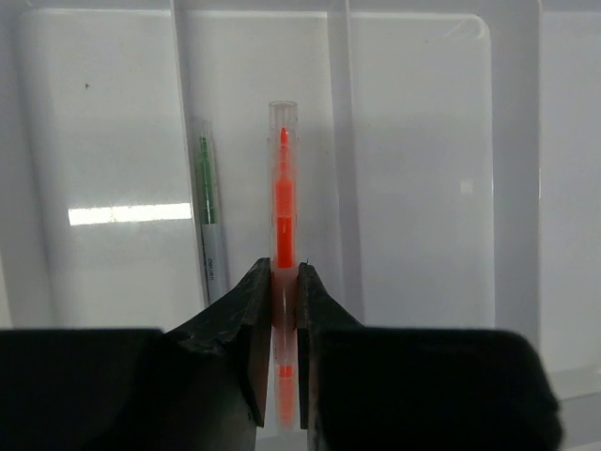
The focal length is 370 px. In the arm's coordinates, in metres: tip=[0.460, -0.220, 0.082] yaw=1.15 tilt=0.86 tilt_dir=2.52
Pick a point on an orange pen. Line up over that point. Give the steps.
Orange pen: pixel (283, 202)
Going straight down, the gripper lands at: (285, 270)
Offset right in the picture ≈ -0.006 m
Offset up in the picture ≈ 0.027 m
Picture right, in the arm's axes = (cos(yaw), sin(yaw)) = (cos(1.15), sin(1.15)) = (0.408, 0.913)
Picture up, in the arm's axes = (-sin(yaw), cos(yaw)) = (-0.913, 0.408)
Move = offset right × picture right + offset up × picture up = -0.006 × (0.408, 0.913) + 0.027 × (-0.913, 0.408) = (-0.027, 0.006) m
Goal = tip + move = (0.460, -0.220) + (-0.027, 0.006) = (0.433, -0.214) m
Length of the move = √((-0.027)² + 0.006²) = 0.028 m
Lined up before the move (within 0.02 m)? 0.028 ≥ 0.02, so no
